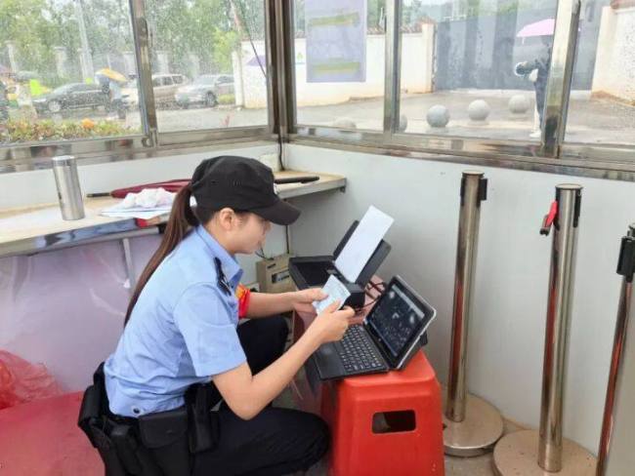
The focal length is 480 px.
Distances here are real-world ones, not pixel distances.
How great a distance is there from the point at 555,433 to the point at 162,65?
196cm

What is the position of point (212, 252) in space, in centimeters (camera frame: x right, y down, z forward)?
(-24, 3, 109)

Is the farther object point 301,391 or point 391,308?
point 301,391

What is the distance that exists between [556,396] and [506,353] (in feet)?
0.93

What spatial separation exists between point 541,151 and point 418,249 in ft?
1.93

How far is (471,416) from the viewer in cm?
169

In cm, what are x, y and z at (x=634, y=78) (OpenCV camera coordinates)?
(84, -43, 127)

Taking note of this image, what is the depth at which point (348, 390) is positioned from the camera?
3.89ft

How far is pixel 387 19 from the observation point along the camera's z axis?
1.81 metres

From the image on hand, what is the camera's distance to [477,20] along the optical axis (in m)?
1.58

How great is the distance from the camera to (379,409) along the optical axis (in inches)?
46.4

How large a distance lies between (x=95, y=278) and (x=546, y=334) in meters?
1.51

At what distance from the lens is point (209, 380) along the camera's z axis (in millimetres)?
1170

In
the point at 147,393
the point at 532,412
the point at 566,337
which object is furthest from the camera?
the point at 532,412

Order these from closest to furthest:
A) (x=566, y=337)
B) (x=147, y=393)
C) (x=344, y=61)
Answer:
(x=147, y=393) < (x=566, y=337) < (x=344, y=61)

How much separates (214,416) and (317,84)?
5.32 feet

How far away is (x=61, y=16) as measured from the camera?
1710 mm

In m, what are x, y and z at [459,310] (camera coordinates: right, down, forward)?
(0.47, 0.24, 1.57)

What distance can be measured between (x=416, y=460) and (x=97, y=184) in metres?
1.52

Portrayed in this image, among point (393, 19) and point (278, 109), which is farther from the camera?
point (278, 109)

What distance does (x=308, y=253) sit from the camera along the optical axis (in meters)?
2.46

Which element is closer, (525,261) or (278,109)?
(525,261)

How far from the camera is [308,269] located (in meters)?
1.79
